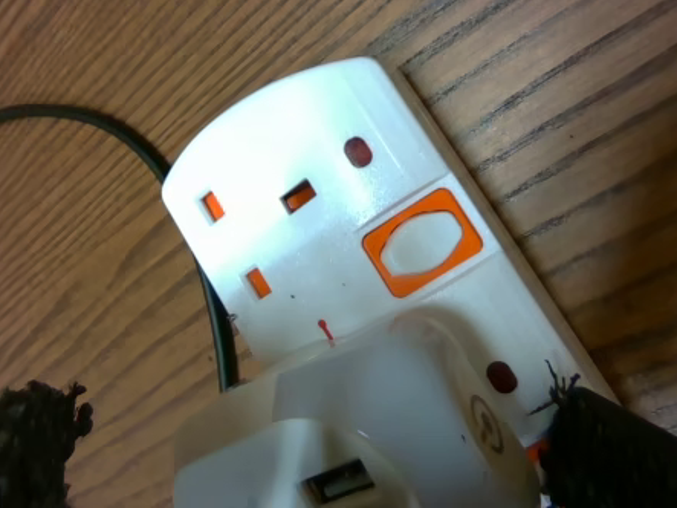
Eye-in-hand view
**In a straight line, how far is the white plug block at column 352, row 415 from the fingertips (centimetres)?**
1.7

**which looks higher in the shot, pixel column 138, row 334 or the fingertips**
pixel column 138, row 334

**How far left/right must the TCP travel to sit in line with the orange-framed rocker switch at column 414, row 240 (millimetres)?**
right: 20

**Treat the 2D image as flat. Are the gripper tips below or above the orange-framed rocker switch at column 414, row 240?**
below

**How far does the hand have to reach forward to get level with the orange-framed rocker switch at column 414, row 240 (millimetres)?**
21

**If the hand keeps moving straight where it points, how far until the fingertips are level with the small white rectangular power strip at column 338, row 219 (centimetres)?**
2.7

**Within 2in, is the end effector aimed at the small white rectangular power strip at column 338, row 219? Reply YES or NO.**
YES

